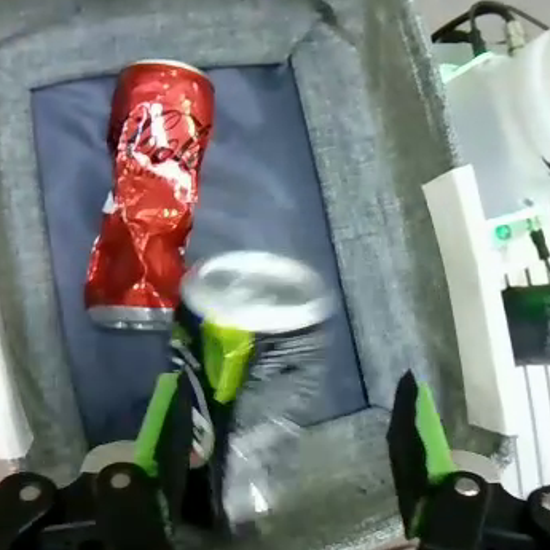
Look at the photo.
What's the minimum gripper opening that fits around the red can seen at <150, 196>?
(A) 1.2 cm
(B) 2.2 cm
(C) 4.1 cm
C

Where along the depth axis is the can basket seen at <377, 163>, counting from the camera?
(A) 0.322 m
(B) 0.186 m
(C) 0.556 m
A

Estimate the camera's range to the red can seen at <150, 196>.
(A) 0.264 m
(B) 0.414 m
A

